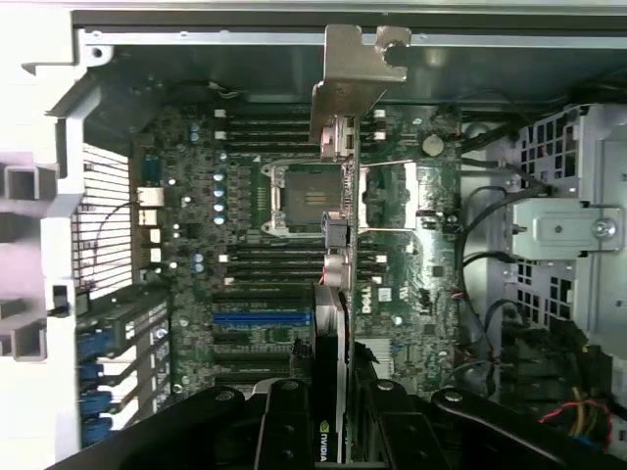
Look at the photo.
point <90, 194> depth from viewpoint (mm): 268
distance from camera to point <100, 37> (mm): 219
point <198, 173> distance from viewpoint (mm): 371
depth at point <130, 224> (mm): 335
